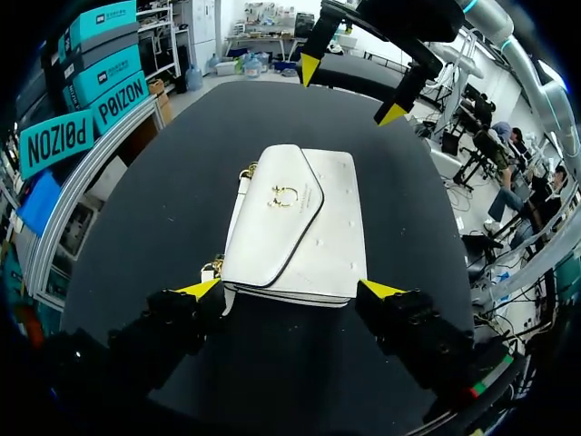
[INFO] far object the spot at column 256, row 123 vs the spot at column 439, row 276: the spot at column 256, row 123
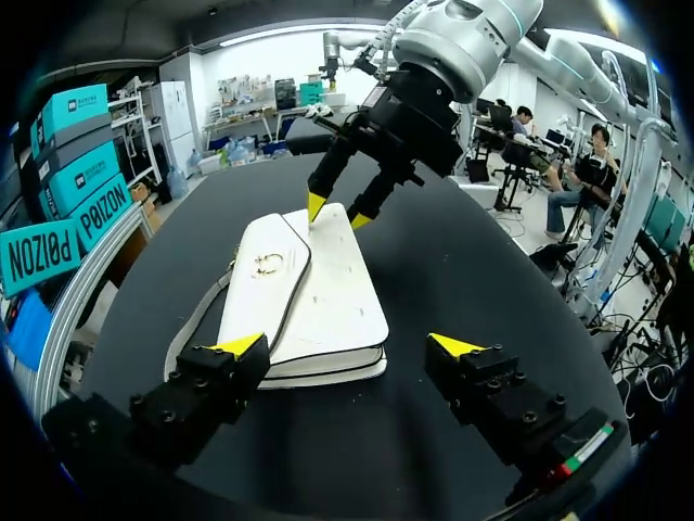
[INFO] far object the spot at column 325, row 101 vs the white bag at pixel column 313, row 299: the spot at column 325, row 101
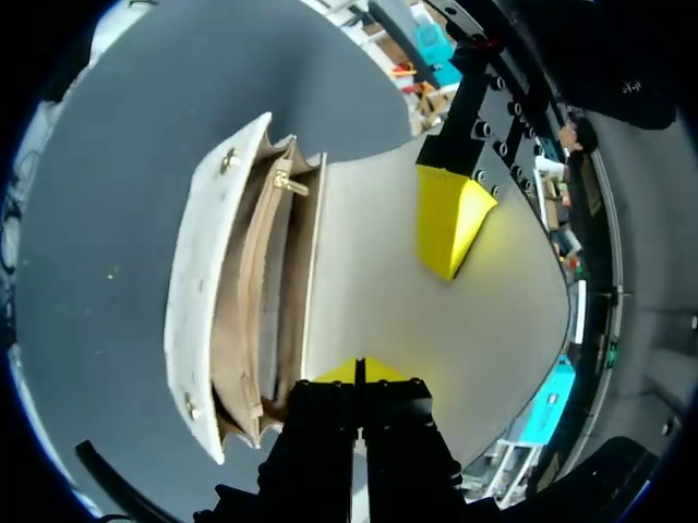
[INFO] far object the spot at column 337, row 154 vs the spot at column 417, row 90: the spot at column 417, row 90
